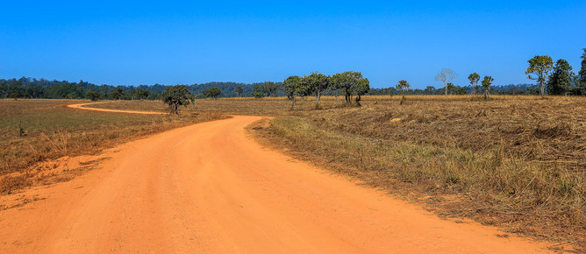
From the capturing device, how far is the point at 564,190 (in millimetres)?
6281

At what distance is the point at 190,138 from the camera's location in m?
16.4

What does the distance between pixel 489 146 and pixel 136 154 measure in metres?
12.0

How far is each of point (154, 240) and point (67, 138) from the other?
48.5 feet

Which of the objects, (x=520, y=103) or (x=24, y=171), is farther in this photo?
(x=520, y=103)

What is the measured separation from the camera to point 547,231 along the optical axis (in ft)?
15.5

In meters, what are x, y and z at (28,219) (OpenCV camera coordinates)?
(-4.49, 1.57, 5.74)

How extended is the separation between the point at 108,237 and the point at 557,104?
24328mm

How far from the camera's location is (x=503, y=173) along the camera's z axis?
700 cm

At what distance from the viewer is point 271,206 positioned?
6.32m

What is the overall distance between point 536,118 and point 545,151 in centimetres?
471

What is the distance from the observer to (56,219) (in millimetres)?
5721

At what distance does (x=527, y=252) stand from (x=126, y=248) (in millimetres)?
5182

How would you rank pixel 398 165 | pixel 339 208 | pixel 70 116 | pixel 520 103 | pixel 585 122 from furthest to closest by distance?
pixel 70 116
pixel 520 103
pixel 585 122
pixel 398 165
pixel 339 208

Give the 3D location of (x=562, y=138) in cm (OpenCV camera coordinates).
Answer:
(781, 34, 975)

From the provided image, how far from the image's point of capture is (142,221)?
555cm

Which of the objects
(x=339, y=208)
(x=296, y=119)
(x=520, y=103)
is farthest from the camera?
(x=296, y=119)

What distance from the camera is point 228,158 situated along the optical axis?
11237mm

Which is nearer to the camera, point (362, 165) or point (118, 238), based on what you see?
point (118, 238)

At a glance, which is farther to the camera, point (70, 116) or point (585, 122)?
point (70, 116)

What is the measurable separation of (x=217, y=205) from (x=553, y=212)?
561 centimetres

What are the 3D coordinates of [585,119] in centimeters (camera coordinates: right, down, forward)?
(1035, -26, 1191)

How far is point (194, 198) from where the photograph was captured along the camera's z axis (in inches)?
268
